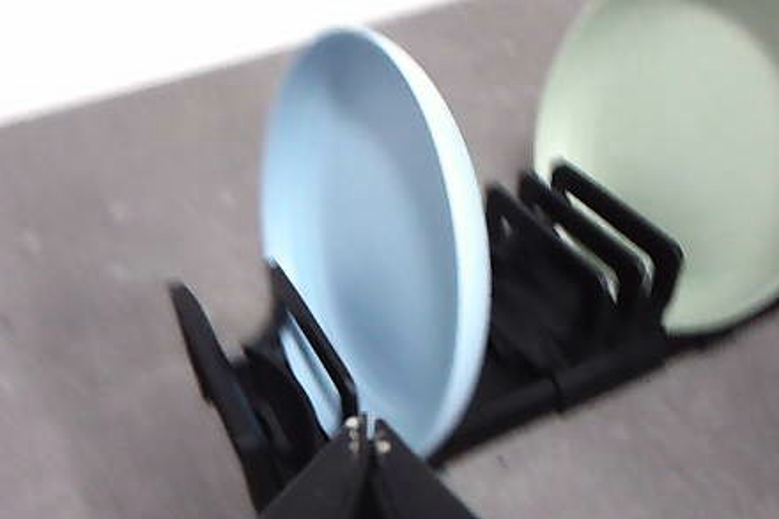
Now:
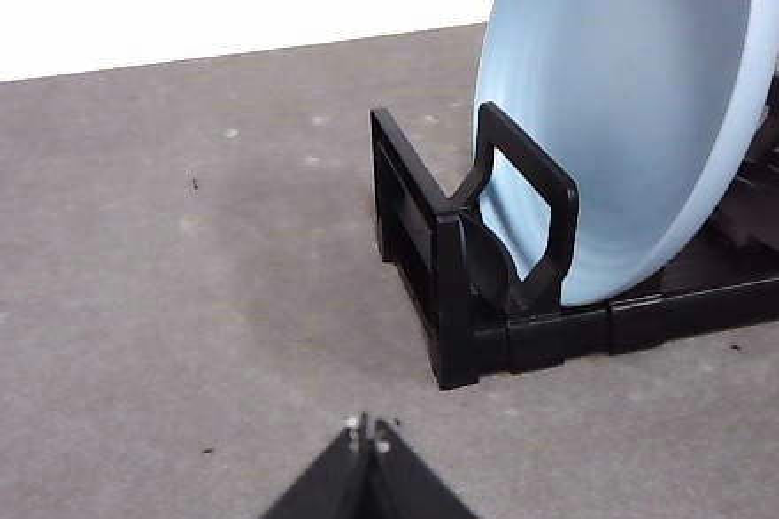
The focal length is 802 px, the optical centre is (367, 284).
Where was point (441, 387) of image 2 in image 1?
out of view
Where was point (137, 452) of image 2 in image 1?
out of view
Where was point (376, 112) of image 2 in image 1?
[173, 290]
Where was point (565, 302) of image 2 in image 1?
hidden
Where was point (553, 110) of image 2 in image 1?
[333, 260]
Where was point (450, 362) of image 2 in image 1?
out of view
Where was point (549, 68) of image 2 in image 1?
[325, 220]
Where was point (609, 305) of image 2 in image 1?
hidden
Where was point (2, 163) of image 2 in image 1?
out of view
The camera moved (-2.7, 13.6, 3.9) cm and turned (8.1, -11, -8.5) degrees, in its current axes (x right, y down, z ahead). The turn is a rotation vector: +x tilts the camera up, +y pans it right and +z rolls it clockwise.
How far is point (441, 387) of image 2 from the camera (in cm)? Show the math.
Same point in image 1: out of view, so can't triangulate
Depth by eye ≈ 32.9 cm
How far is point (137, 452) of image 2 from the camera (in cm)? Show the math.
Same point in image 1: out of view, so can't triangulate
Depth by eye ≈ 30.8 cm
